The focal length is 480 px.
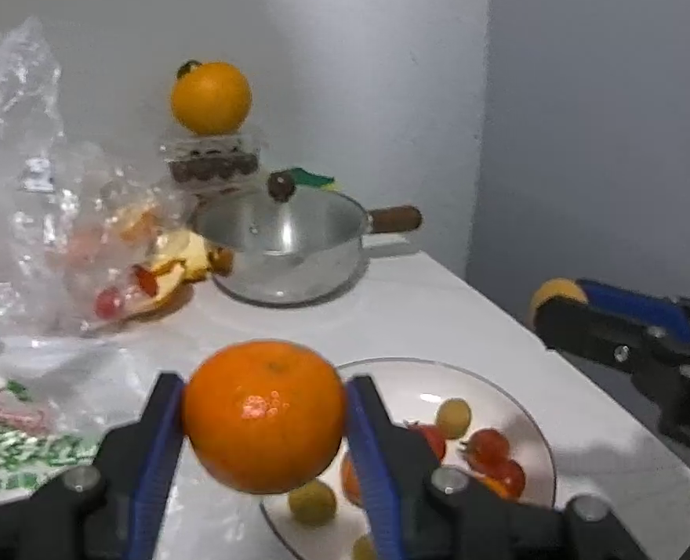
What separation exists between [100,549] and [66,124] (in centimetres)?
63.5

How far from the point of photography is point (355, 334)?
16.43 inches

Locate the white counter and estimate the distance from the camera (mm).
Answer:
(461, 311), 455 mm

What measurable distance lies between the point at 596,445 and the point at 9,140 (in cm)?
51.8

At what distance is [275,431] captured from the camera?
0.100 m

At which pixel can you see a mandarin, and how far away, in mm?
(264, 414), 100 mm

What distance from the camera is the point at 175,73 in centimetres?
58.4

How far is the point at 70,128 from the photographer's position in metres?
0.545

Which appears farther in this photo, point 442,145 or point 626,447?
point 442,145

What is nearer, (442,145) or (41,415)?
(41,415)

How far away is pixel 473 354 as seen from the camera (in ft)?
1.308

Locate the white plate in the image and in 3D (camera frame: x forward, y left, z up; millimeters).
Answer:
[532,428], at (284, -124, -95)

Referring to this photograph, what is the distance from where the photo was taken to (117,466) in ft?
0.256

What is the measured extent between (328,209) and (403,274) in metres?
0.106

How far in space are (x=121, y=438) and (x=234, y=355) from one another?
0.113 ft

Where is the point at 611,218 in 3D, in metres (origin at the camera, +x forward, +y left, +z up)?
(0.546, -0.347, 0.074)

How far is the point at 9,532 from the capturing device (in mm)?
59

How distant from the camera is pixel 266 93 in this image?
66.2cm

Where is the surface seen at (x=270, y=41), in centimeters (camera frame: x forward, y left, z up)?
(62.9, 9.8, 34.6)
